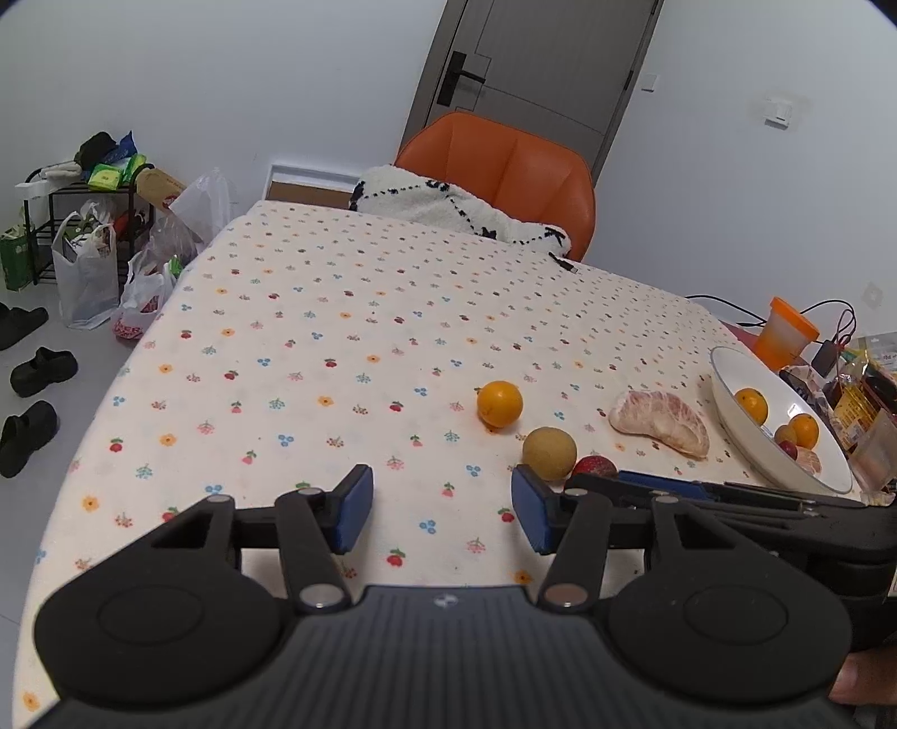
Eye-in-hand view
To bring the small orange seen at 499,401 to the white plate seen at 736,370, is the motion to the right or to the left in the image?
Answer:
Right
Consider the peeled pink pomelo segment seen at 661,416. Is the small orange seen at 499,401 to its right or its left in the image?
Answer:
Left
To get the white plate seen at 736,370 over to the small orange seen at 499,401, would it have to move closer to the camera or farther from the camera?
Answer:
Closer
Would the robot find the small orange seen at 499,401 too wide for its fingers, which open to 0.45 inches?
Answer:
Yes
